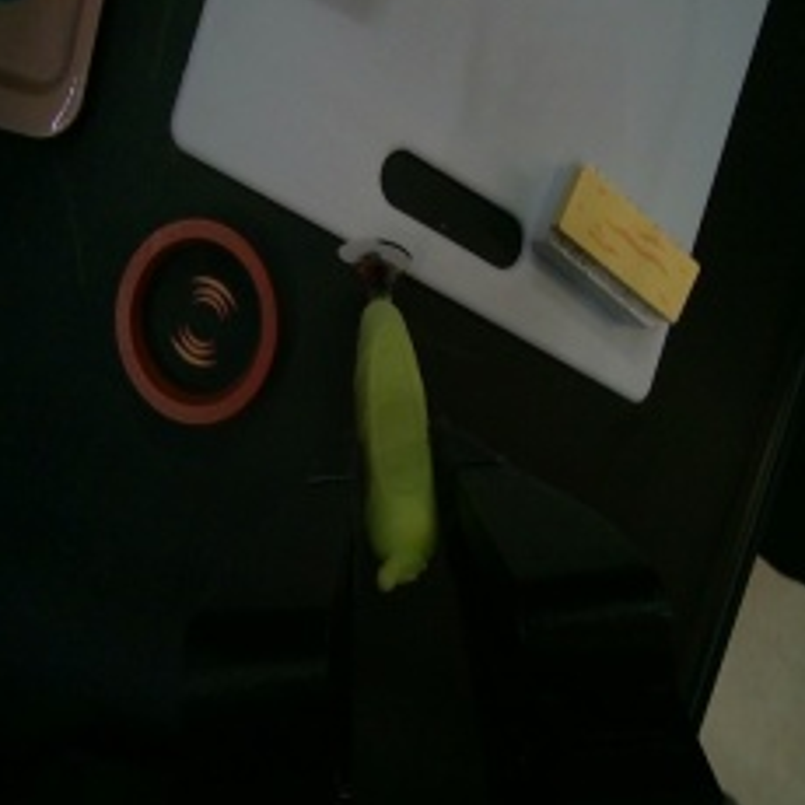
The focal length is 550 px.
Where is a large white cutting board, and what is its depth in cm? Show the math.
Position in the image: (509, 54)
Opposite edges: (207, 5), (716, 159)
Span in the image = sqrt((716 - 207)^2 + (159 - 5)^2) = 532 px
Real span ≈ 26.5 cm
Distance = focal length * real span / span in the image = 550 * 26.5 / 532 = 27.4 cm
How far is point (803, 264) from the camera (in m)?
0.314
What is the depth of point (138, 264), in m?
0.234
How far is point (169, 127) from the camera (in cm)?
24.4
